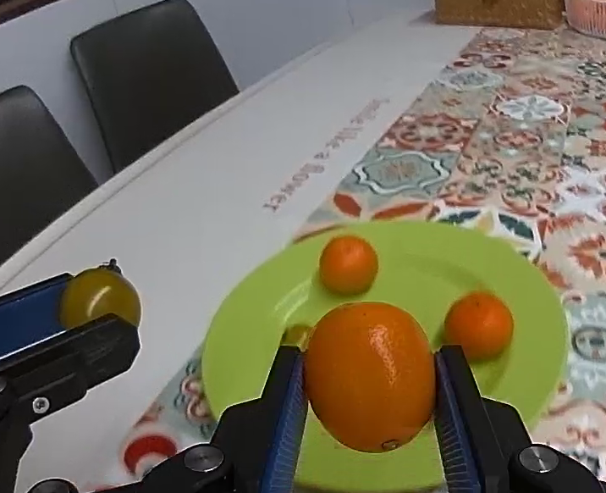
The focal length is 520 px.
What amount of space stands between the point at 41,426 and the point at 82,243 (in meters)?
0.233

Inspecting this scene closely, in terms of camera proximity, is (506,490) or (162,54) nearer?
(506,490)

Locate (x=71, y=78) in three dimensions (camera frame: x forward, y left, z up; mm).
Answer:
(1019, 515, 354)

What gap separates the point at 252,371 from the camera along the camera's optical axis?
1.011 ft

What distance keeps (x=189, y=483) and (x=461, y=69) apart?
2.448ft

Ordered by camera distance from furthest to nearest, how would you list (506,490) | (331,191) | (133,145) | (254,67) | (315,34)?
(315,34) > (254,67) > (133,145) > (331,191) > (506,490)

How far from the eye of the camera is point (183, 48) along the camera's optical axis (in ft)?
3.795

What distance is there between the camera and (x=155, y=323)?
382mm

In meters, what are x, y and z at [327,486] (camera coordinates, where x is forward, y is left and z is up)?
(0.226, -0.009, -0.112)

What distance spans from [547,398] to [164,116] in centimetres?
105.1

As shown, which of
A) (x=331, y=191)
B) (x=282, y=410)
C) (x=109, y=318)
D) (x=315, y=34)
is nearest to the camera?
(x=282, y=410)

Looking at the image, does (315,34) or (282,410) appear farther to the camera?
(315,34)

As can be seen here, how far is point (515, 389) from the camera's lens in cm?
25.1

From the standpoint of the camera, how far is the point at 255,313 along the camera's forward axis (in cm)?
34.5

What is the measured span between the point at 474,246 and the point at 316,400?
26.9 cm

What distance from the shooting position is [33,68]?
3.075 feet

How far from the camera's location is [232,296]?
0.356m

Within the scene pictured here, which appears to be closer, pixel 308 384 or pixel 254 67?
pixel 308 384

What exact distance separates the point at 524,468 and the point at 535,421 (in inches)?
7.13

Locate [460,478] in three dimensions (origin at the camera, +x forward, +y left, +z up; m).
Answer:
(0.081, -0.026, -0.041)

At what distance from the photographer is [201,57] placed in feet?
3.907

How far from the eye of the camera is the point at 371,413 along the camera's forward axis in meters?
0.102

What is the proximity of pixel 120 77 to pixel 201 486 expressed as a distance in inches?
44.00
